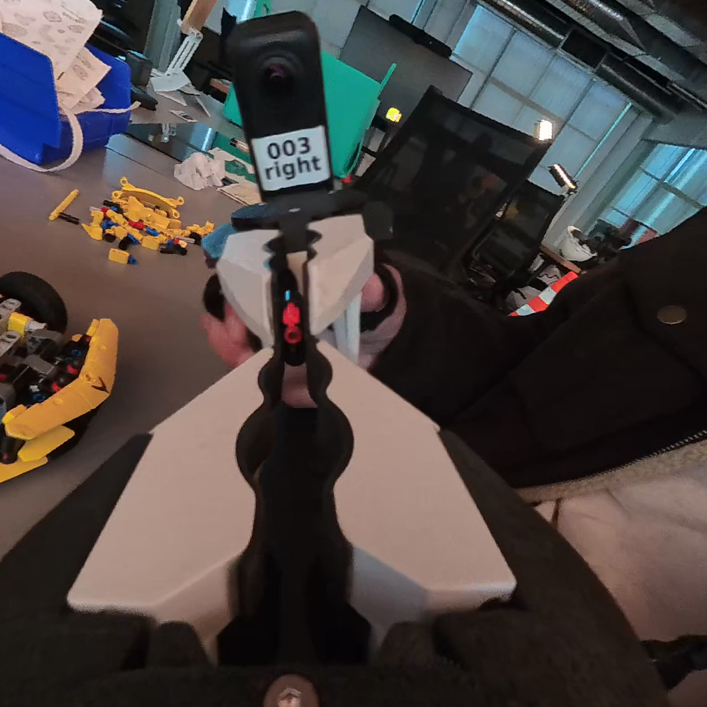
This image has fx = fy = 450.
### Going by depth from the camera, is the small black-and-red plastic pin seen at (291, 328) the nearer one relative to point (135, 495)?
Nope

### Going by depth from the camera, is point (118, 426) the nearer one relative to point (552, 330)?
Yep

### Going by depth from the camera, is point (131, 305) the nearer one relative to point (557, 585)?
Nope

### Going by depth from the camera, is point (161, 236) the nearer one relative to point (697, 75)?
Yep

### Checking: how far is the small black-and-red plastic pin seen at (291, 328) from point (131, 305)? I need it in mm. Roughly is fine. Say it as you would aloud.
Two hundred forty-five millimetres

